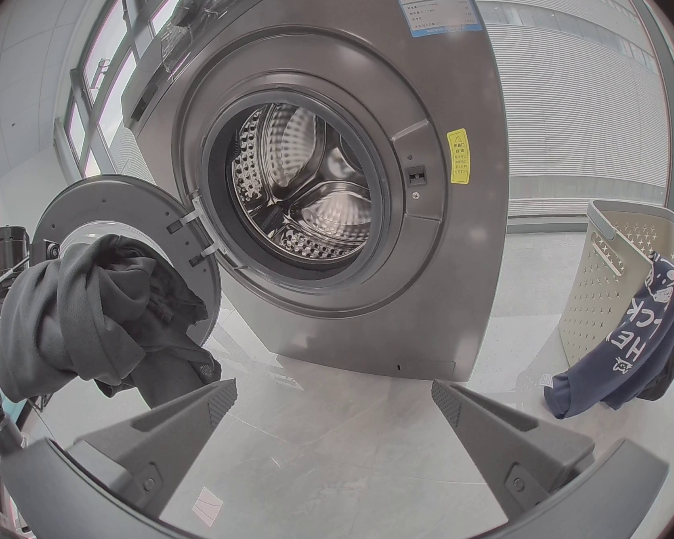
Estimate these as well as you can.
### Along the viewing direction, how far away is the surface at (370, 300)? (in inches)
About 13.5 inches

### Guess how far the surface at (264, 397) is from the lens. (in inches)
About 20.9 inches

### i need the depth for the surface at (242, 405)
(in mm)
About 522 millimeters

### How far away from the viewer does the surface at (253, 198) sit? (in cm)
About 58.2 centimeters

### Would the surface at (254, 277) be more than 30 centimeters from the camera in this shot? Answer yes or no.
Yes

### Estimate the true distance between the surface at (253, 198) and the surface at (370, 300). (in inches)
About 18.4 inches

